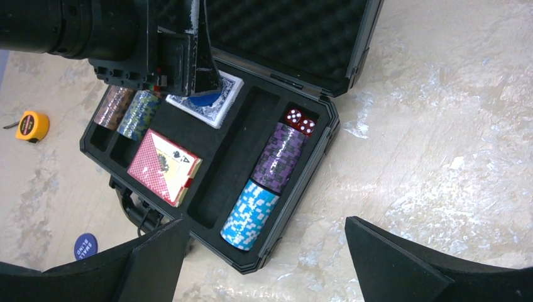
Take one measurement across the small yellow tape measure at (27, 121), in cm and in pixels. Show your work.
True size ~ 5.6 cm
Endpoints: (23, 140), (31, 111)
Apparent size = sqrt((31 - 23)**2 + (140 - 111)**2) = 30 px
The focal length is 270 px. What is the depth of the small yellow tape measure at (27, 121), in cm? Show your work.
Depth = focal length * true size / apparent size = 270 * 5.6 / 30 = 50.4 cm
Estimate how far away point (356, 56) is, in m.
0.257
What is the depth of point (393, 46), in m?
0.333
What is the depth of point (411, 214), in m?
0.296
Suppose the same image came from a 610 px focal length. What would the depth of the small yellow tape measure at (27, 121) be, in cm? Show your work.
Depth = focal length * true size / apparent size = 610 * 5.6 / 30 = 113.9 cm
